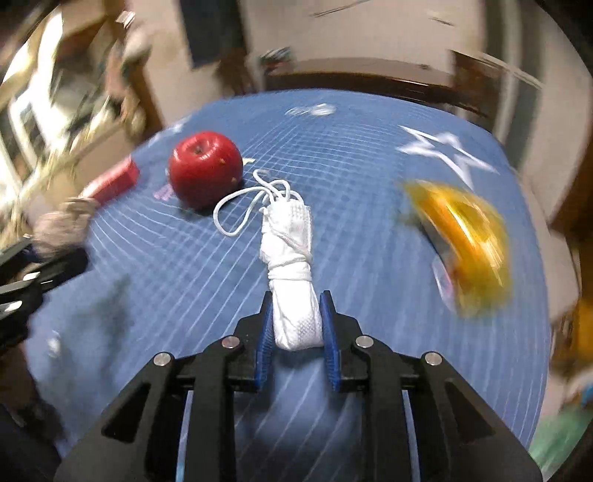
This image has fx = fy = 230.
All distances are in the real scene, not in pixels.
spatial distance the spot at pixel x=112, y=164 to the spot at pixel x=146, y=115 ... 40.2 cm
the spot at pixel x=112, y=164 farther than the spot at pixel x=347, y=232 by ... 90.6 cm
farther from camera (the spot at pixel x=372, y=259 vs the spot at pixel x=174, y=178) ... The spot at pixel x=174, y=178
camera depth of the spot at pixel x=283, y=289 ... 10.8 cm
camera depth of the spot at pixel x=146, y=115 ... 103.9 cm
